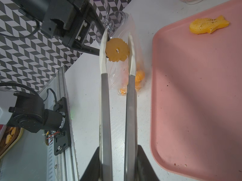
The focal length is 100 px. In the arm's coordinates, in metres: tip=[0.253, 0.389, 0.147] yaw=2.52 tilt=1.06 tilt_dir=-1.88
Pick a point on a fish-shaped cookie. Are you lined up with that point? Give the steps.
Fish-shaped cookie: at (208, 25)
Where the gripper would land if lowered vertically: (146, 154)
Offset right in the picture ≈ 0.165 m
Offset up in the picture ≈ 0.215 m
Picture right, in the arm's axes = (cos(yaw), sin(yaw)) = (cos(2.52), sin(2.52)) = (-0.813, 0.582)
Picture up, in the arm's axes = (-sin(yaw), cos(yaw)) = (-0.582, -0.813)
Move = offset right × picture right + offset up × picture up = 0.165 × (-0.813, 0.582) + 0.215 × (-0.582, -0.813) = (-0.259, -0.079) m
Goal = tip + move = (0.253, 0.389) + (-0.259, -0.079) = (-0.006, 0.310) m
Distance to move = √((-0.259)² + (-0.079)²) = 0.271 m
Lined up (within 0.02 m)? 0.271 ≥ 0.02, so no
